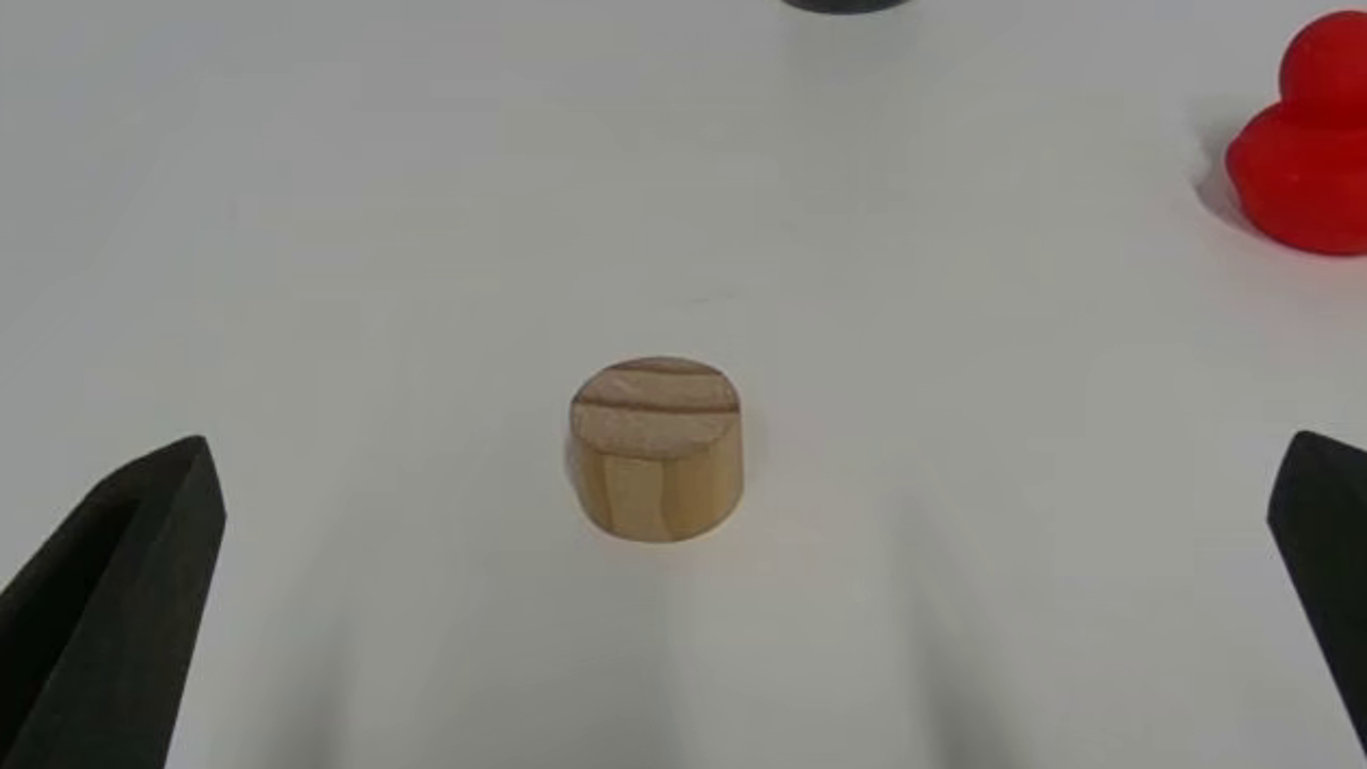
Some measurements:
(1) Seen from the wrist camera, is moving the wooden block at (653, 408) toward the red rubber duck at (1337, 170) a move to the right or to the left?
Solution: Right
(2) Is the width of the wooden block at (653, 408) over 4.5 cm? Reply YES or NO.
Solution: NO
(3) As seen in the frame, should the wooden block at (653, 408) be carried up or down to reach the red rubber duck at (1337, 170)?
Solution: Up
